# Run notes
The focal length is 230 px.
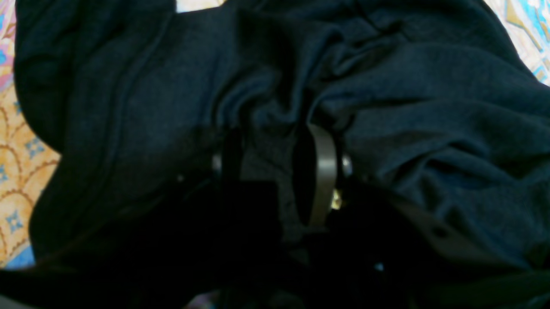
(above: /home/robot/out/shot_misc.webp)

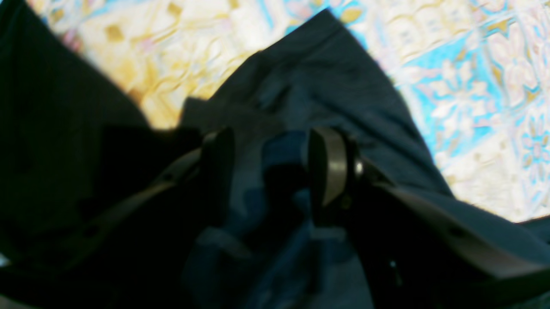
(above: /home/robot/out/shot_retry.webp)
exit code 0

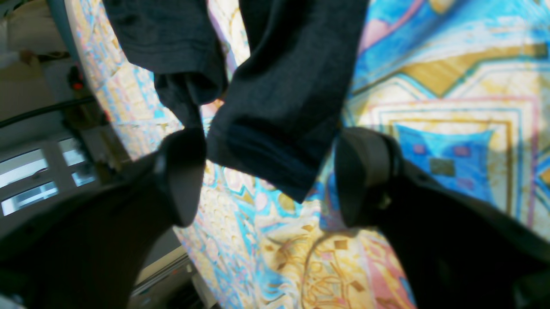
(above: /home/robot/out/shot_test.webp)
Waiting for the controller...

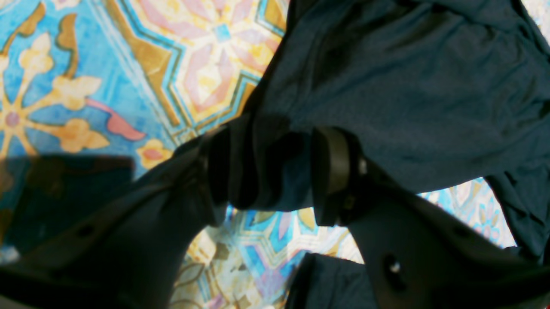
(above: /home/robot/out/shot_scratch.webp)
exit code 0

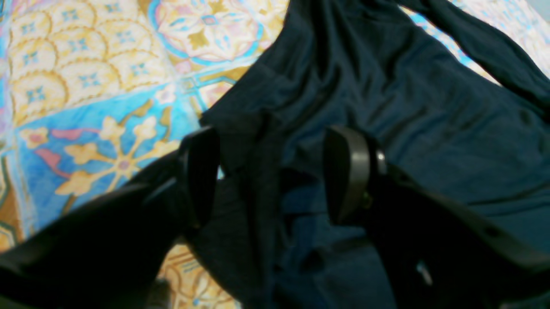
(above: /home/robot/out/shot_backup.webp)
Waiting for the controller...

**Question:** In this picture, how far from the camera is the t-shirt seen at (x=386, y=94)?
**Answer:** around 21.5 cm

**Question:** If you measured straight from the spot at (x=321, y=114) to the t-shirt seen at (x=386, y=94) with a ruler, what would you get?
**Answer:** around 8.7 cm

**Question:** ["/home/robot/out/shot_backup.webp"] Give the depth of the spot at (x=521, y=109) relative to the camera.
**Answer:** around 25.4 cm

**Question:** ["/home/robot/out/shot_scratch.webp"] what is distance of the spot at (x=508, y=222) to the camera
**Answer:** around 25.5 cm

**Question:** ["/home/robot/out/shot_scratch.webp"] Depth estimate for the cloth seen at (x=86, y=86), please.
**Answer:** around 8.7 cm

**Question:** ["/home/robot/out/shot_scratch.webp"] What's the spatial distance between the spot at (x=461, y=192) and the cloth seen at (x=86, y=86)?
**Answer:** around 26.8 cm

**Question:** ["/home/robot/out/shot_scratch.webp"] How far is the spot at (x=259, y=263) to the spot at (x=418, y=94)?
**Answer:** around 15.1 cm

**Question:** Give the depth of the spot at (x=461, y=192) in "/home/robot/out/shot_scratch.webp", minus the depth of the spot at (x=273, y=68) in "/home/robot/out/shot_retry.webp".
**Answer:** 7.2 cm

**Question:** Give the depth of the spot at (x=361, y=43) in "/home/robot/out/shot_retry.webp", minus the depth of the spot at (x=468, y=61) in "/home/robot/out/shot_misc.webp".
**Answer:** 3.7 cm

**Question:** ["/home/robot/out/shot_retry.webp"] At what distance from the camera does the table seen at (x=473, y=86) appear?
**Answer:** around 19.0 cm

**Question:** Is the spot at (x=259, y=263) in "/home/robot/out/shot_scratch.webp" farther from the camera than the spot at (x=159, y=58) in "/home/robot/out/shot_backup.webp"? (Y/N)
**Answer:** N

